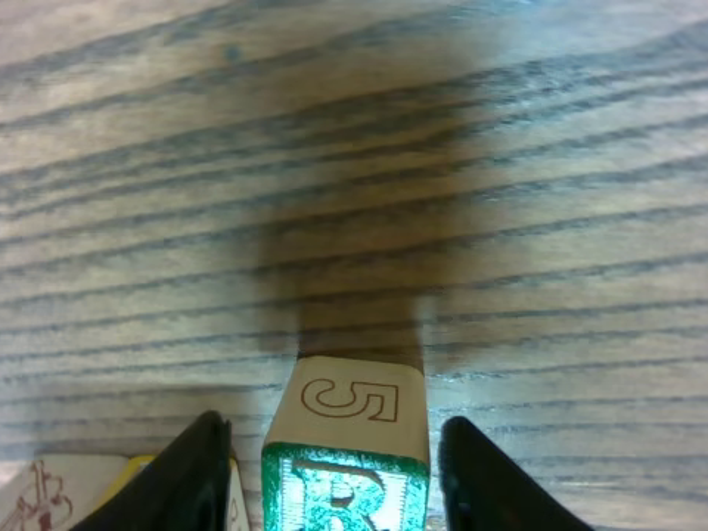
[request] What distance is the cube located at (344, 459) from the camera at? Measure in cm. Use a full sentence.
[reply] The cube located at (344, 459) is at a depth of 8.5 cm.
